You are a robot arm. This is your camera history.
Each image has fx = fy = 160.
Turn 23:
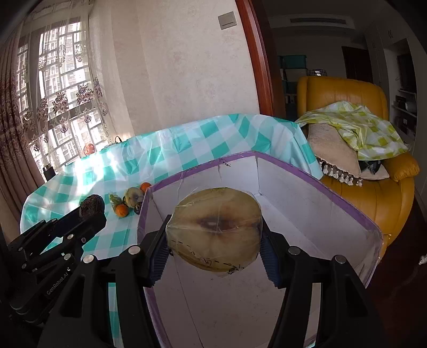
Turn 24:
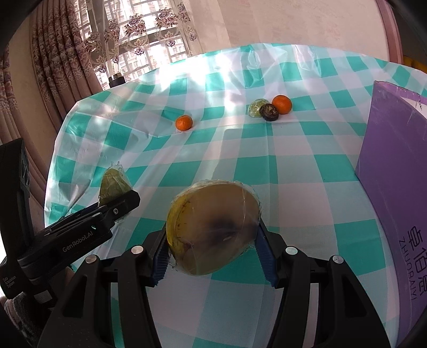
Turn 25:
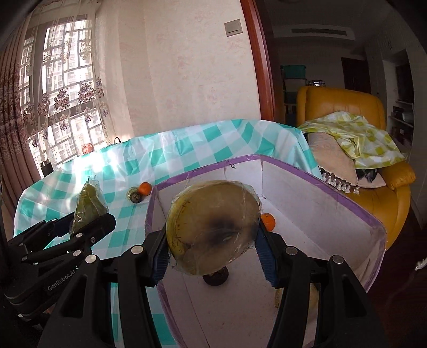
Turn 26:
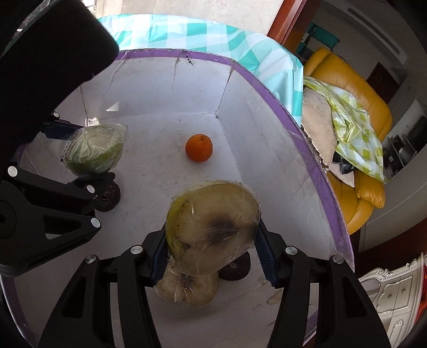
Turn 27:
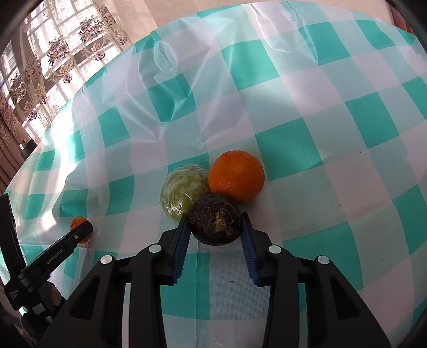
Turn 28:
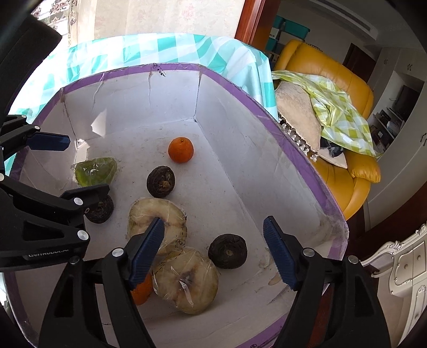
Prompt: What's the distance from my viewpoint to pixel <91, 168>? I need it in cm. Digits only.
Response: 15

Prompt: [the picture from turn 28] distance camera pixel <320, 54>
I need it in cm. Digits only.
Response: 74

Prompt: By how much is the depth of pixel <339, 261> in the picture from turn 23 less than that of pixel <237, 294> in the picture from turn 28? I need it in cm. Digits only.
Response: 8

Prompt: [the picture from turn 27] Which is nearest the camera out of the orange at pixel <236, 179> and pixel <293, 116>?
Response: orange at pixel <236, 179>

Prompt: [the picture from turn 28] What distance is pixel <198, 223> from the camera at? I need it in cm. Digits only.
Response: 19

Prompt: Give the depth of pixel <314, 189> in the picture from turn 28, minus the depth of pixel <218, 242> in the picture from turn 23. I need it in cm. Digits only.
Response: 3

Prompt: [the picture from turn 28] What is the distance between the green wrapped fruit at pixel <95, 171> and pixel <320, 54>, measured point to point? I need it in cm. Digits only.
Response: 139

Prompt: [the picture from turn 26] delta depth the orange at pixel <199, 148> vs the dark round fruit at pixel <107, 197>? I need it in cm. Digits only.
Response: 6

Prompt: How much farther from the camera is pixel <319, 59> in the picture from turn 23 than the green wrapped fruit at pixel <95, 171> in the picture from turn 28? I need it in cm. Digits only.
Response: 229

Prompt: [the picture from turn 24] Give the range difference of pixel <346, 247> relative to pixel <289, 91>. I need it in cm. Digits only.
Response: -25

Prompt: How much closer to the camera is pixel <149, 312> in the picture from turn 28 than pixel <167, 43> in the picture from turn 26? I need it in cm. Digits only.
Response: 21

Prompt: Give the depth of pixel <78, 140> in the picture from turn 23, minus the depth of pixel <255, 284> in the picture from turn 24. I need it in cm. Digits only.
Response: 101

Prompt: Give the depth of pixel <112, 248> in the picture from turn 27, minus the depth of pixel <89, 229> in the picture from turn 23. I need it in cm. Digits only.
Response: 4

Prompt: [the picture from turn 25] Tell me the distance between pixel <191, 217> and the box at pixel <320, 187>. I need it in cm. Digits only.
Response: 23

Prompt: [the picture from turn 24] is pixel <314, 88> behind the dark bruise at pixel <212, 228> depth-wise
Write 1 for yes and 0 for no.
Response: 1

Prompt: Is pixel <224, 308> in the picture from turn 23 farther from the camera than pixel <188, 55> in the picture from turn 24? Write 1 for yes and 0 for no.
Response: 0

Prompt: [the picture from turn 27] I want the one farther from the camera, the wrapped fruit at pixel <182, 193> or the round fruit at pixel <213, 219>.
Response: wrapped fruit

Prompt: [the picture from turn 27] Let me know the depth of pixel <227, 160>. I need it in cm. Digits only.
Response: 12

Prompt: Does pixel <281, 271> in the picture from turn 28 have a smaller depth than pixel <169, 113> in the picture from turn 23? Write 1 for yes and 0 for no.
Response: 1

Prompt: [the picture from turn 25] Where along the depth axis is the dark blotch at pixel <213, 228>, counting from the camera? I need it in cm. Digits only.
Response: 9

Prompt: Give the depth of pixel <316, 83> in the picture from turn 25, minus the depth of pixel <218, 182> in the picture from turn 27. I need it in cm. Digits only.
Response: 264

